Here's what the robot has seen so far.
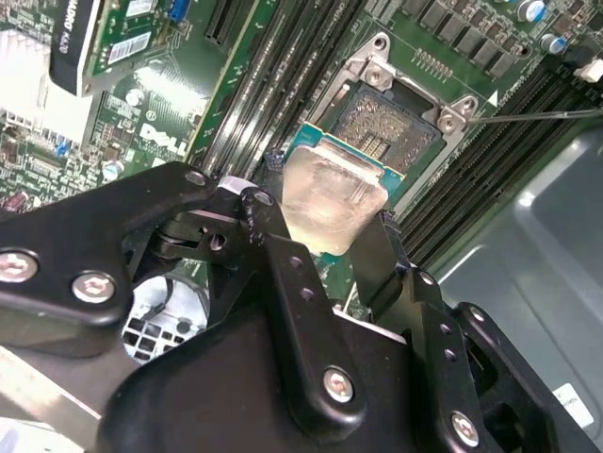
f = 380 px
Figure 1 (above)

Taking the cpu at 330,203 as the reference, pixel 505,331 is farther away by 1.7 inches.
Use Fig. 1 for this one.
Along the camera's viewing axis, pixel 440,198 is 8.6 inches out.
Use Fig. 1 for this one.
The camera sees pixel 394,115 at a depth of 7.5 inches.
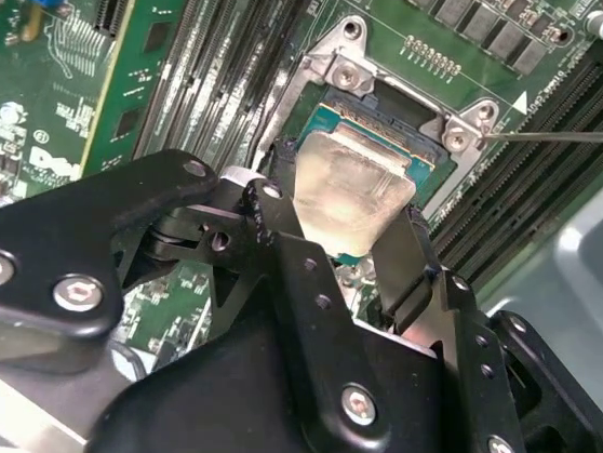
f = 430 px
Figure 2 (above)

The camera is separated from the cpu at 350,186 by 5.7 inches.
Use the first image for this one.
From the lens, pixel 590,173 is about 7.5 inches away.
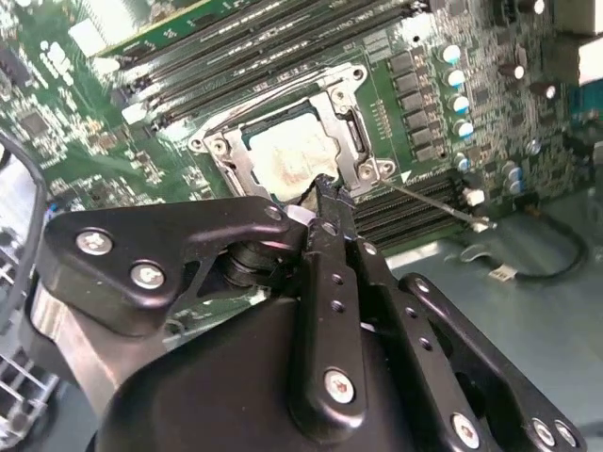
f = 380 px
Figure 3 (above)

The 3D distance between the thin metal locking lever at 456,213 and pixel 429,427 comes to 7.2 inches.
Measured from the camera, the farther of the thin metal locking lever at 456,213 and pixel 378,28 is the thin metal locking lever at 456,213.
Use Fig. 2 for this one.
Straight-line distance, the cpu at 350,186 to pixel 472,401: 3.3 inches.
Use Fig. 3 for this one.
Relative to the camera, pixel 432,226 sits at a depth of 9.4 inches.
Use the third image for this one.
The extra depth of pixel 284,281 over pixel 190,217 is 0.8 inches.
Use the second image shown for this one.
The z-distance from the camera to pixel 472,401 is 2.9 inches.
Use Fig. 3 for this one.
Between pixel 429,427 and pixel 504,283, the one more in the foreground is pixel 429,427.
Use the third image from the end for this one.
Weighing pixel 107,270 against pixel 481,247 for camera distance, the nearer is pixel 107,270.
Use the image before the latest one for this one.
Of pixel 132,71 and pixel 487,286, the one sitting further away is pixel 487,286.
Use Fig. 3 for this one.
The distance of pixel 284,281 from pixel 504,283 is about 5.9 inches.
